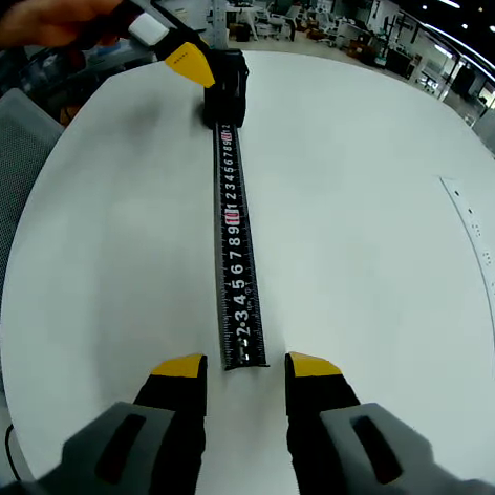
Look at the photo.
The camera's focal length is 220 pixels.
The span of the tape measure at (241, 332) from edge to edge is 2.3 cm.
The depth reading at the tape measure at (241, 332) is 12.2 cm.
